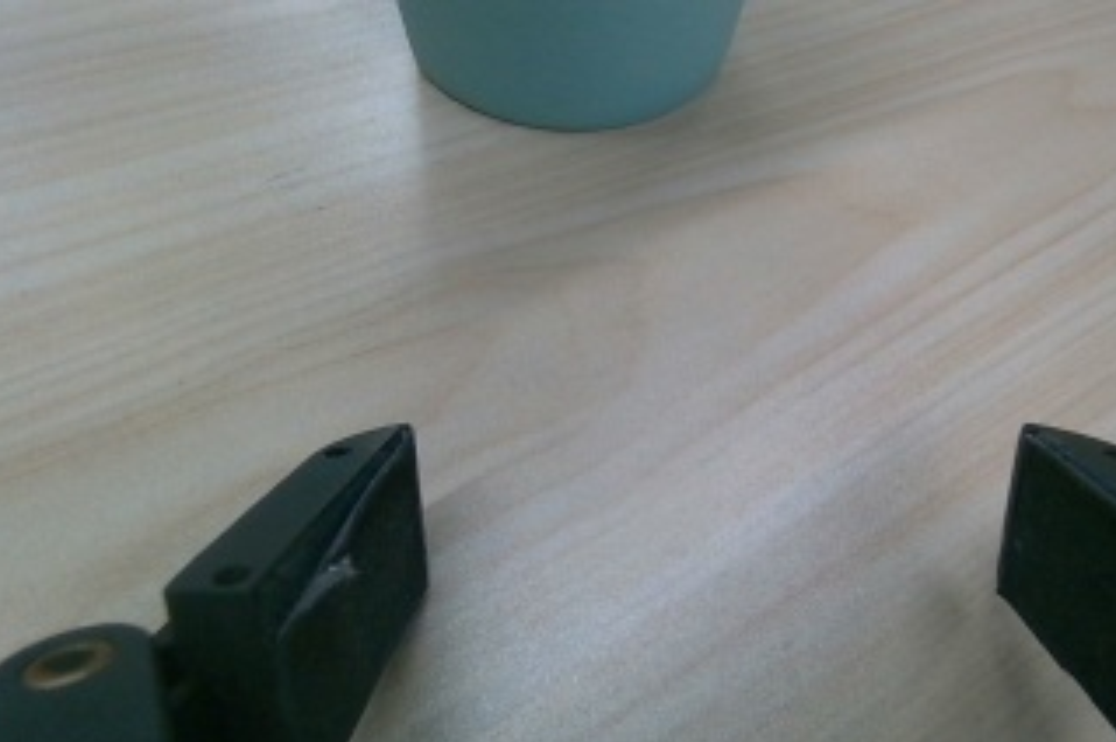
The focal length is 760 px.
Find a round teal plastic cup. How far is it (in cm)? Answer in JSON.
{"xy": [571, 64], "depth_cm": 13.7}
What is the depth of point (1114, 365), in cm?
13.5
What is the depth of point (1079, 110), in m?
0.17
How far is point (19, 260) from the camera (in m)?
0.12
